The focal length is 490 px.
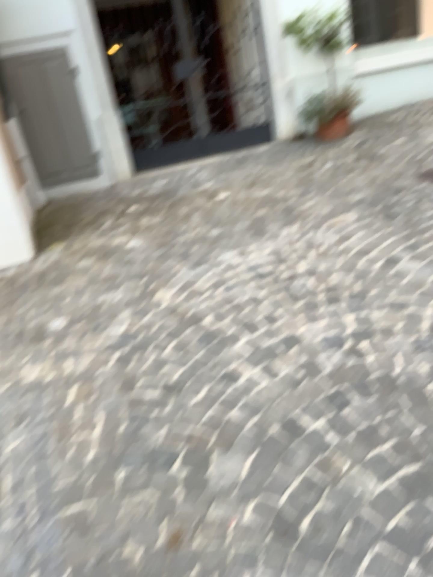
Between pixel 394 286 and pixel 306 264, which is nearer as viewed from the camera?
pixel 394 286

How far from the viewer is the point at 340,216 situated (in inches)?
136

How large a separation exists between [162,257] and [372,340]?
162cm

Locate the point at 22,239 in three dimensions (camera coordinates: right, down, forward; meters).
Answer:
(-1.45, -0.33, 3.66)

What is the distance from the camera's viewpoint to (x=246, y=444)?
5.76 feet

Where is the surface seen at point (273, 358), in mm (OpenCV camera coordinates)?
(256, 340, 2168)

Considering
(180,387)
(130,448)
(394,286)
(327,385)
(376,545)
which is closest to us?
(376,545)

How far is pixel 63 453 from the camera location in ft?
5.99

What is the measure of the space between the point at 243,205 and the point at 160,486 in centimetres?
278

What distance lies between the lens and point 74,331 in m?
2.60

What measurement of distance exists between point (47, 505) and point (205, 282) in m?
1.54

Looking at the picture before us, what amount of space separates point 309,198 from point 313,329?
6.15 feet

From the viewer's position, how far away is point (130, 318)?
2.63m

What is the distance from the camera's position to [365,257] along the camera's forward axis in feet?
9.25

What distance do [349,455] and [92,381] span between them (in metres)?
1.16

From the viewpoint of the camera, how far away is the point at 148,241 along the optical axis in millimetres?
3598

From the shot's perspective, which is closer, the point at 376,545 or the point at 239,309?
the point at 376,545

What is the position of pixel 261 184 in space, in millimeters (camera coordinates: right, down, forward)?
(425, -897, 4480)

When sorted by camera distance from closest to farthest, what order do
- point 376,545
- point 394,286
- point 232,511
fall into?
point 376,545 < point 232,511 < point 394,286

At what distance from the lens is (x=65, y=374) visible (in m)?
2.27

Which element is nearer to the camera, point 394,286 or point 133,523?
point 133,523

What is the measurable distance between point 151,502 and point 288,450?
49 centimetres

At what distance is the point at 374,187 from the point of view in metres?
3.87
